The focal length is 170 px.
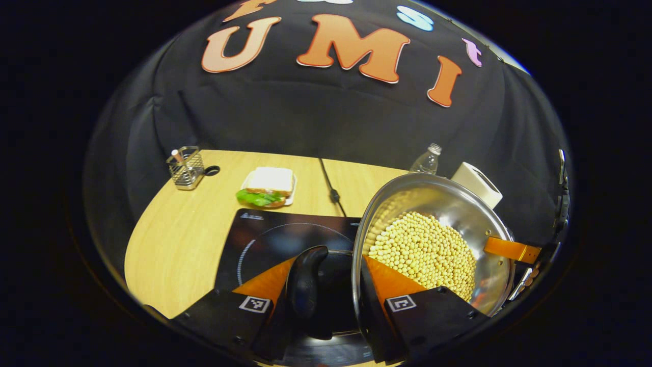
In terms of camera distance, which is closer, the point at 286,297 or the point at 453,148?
the point at 286,297

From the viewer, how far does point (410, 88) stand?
271mm

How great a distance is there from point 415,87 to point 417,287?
410 mm

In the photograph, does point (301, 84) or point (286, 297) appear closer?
point (286, 297)

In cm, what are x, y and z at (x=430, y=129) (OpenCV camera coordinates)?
(27.4, -16.7, 33.4)

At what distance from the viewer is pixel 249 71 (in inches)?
10.58

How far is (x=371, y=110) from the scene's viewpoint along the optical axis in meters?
0.340

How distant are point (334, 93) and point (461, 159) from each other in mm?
420

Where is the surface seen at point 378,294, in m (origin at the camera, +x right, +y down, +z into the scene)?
(0.033, 0.076, 0.076)

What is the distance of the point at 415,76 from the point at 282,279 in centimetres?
45.1

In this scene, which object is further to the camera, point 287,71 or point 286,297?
point 287,71

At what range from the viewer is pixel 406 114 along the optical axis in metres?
0.323

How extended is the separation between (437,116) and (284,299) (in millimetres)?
474

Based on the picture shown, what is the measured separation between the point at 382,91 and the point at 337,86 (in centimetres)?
10.4

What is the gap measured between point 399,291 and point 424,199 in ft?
0.582

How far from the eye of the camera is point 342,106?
1.143ft

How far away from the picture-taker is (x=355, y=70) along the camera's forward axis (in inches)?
10.68

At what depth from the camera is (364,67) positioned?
260 millimetres

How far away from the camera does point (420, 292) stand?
0.061m

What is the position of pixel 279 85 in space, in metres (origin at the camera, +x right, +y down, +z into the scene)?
(-0.112, -0.280, 0.316)

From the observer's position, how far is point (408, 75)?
0.804ft
